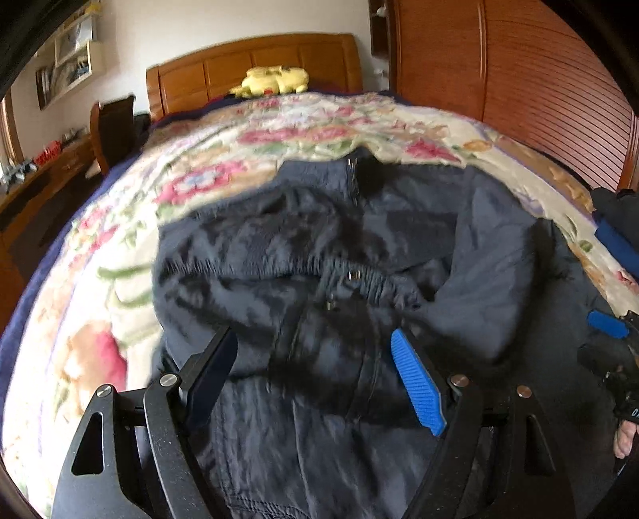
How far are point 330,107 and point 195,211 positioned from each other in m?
0.962

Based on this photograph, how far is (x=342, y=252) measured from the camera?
0.733 ft

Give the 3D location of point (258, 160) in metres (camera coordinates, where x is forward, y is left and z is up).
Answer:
(0.488, 0.120, 0.232)

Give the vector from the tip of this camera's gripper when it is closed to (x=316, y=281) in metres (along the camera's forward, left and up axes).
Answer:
(0.078, -0.002, 0.024)

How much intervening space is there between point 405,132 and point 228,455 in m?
0.750

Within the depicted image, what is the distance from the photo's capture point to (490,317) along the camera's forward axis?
0.357 ft

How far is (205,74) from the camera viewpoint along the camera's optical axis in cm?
106.0

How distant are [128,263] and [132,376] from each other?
0.180 m

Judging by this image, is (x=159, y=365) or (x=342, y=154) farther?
(x=342, y=154)

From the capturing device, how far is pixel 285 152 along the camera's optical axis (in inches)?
20.15

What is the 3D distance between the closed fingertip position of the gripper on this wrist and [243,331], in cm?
7.2

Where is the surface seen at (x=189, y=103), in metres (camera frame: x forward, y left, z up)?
(1.130, 0.766, 1.011)

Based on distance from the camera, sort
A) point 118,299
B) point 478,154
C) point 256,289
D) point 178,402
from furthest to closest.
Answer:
point 478,154
point 118,299
point 256,289
point 178,402

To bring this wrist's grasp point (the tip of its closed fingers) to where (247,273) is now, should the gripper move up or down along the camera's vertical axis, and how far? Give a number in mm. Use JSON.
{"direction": "up", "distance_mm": 30}

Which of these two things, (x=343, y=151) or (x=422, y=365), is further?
(x=343, y=151)

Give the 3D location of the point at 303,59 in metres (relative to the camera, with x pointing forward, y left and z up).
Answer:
(1.157, 0.070, 1.322)

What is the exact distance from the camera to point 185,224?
26.5 centimetres

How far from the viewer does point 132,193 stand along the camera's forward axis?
474 mm

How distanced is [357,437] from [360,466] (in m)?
0.019

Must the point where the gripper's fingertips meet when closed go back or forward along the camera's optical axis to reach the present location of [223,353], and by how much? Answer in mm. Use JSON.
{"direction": "back", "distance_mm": 36}

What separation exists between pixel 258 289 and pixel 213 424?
11.4cm

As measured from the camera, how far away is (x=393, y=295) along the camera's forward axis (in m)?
0.193

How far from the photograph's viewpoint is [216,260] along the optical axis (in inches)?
8.75

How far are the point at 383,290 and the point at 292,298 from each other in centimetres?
7.4

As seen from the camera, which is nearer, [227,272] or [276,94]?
[227,272]

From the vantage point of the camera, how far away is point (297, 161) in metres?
0.365

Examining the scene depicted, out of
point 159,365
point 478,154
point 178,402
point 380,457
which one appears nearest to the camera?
point 178,402
